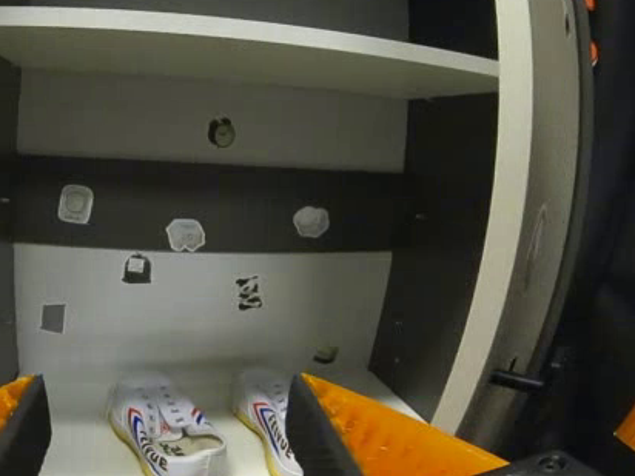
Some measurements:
[INFO] point (480, 184) range from camera: 0.48m
[INFO] point (117, 182) range from camera: 0.50m
[INFO] point (171, 128) range from camera: 0.51m
[INFO] point (188, 447) range from camera: 0.41m
[INFO] point (88, 241) range from camera: 0.51m
[INFO] point (352, 301) range from camera: 0.64m
[INFO] point (17, 227) z-depth: 0.47m
[INFO] point-to-point distance point (88, 241)–point (17, 227): 0.08m
